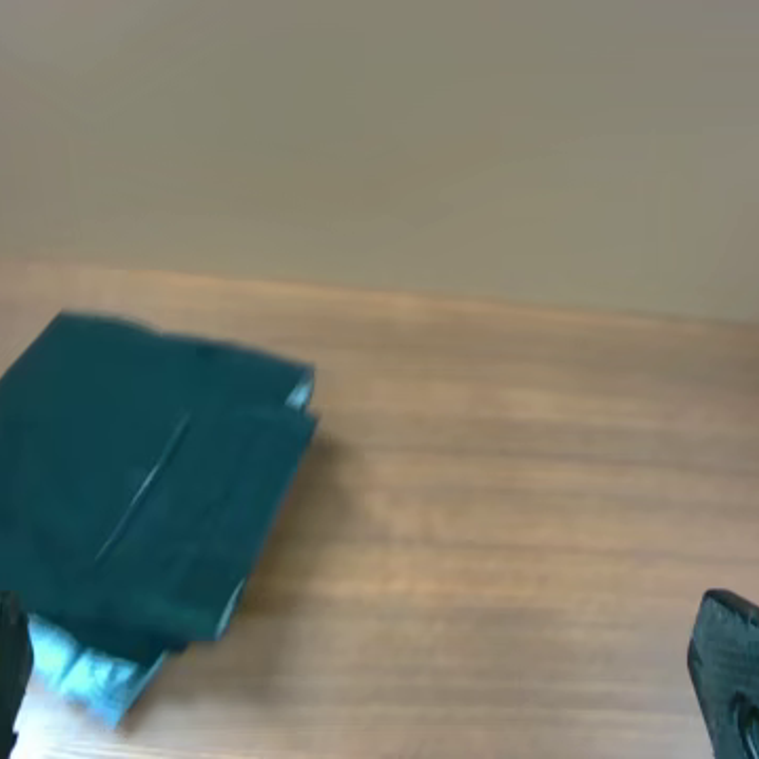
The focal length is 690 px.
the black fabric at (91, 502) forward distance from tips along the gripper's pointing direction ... 0.33 meters
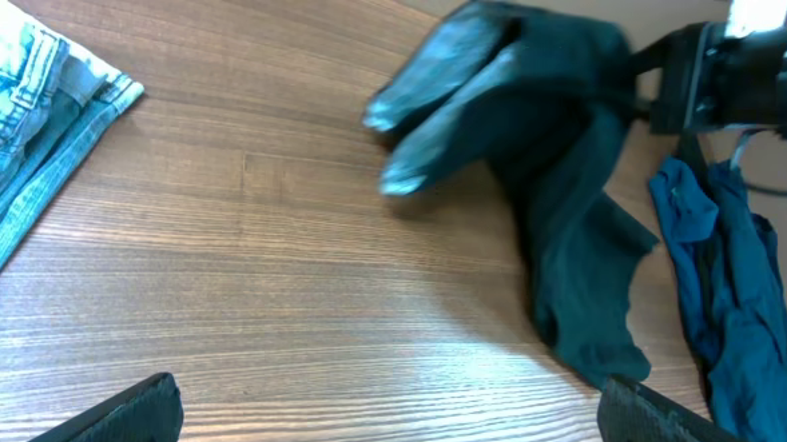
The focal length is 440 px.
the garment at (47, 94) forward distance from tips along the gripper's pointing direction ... 0.23 meters
